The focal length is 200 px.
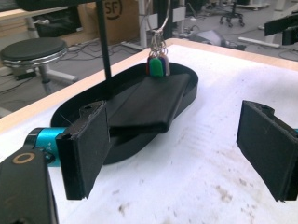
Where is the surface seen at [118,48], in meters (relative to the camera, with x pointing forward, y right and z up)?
(2.474, -0.366, 0.766)

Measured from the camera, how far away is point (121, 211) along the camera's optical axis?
21.8 cm

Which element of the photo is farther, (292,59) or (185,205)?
(292,59)

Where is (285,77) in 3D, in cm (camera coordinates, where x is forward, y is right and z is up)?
(44.2, 30.7, 7.7)

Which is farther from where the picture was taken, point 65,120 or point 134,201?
point 65,120

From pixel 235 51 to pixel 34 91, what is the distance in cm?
168.0

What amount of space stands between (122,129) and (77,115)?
123 millimetres

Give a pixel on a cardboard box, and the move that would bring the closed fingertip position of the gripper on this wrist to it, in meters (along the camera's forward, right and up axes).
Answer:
(115, 10), offset (2.291, -0.404, 1.201)

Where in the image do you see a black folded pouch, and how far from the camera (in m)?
(152, 103), 0.314 m

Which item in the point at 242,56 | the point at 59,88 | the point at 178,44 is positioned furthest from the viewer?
the point at 59,88

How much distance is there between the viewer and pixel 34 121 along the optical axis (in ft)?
1.163

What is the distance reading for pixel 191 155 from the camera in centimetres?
27.7

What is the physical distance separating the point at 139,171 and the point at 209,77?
11.56 inches

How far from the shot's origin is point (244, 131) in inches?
4.12

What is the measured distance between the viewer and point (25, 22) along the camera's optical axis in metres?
1.629

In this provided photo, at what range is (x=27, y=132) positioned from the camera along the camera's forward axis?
33.3 cm

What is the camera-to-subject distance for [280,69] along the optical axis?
0.476 metres

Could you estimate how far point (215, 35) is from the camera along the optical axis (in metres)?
1.918

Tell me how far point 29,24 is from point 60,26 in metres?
1.063
